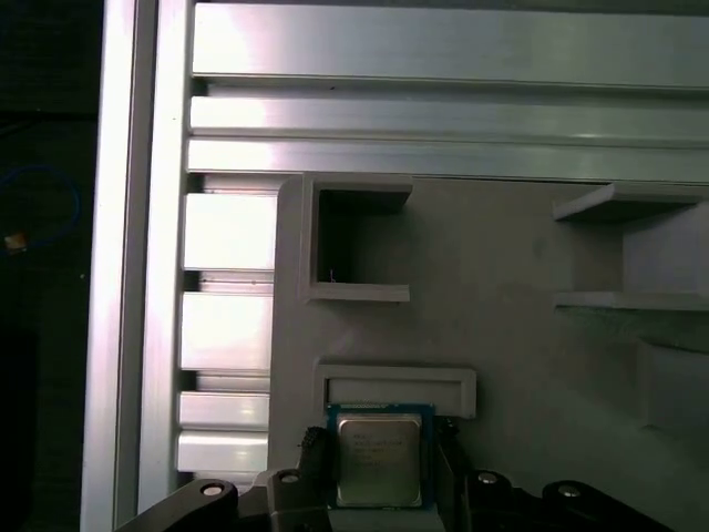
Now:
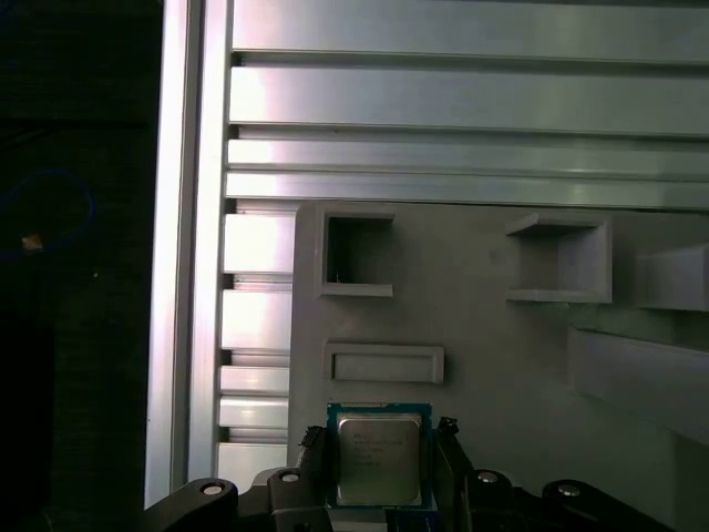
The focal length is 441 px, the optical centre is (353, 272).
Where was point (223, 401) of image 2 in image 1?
[183, 438]
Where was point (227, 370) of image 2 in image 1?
[189, 397]
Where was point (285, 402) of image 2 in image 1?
[263, 440]
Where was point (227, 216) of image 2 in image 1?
[189, 196]
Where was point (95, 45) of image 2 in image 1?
[83, 34]
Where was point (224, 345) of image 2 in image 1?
[185, 364]
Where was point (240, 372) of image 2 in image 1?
[206, 400]
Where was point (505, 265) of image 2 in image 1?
[555, 260]
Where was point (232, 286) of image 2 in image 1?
[196, 287]
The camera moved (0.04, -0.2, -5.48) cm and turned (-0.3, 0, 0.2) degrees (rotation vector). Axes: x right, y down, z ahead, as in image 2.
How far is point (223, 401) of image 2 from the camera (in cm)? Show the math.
In image 1: (183, 438)
Lens distortion: small
With the camera's turn undone = (183, 438) rotated by (0.3, 0, -0.2) degrees = (184, 436)
Disparity in x = 184 - 223 = -39 px
Pixels from centre = 184 - 353 = -169 px
Depth = (focal length * move right - pixels from centre * move ahead) / disparity = (441 * 0.04 - (-169) * (-5.48)) / (-39) = (17.64 - 926.12) / (-39) = -908.48 / (-39) = 23.3 cm
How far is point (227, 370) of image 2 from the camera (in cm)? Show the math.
In image 1: (189, 397)
Lens distortion: small
With the camera's turn undone = (189, 397) rotated by (0.3, 0, -0.2) degrees = (190, 395)
Disparity in x = 190 - 227 = -37 px
Pixels from centre = 190 - 353 = -163 px
Depth = (focal length * move right - pixels from centre * move ahead) / disparity = (441 * 0.04 - (-163) * (-5.48)) / (-37) = (17.64 - 893.24) / (-37) = -875.6 / (-37) = 23.7 cm
